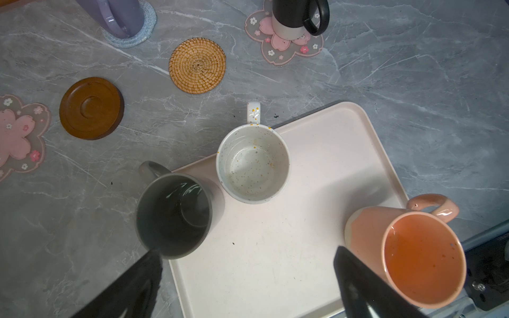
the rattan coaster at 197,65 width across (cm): 10.8
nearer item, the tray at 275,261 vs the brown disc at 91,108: tray
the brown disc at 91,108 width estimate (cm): 11.4
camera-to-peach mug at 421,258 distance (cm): 22.7
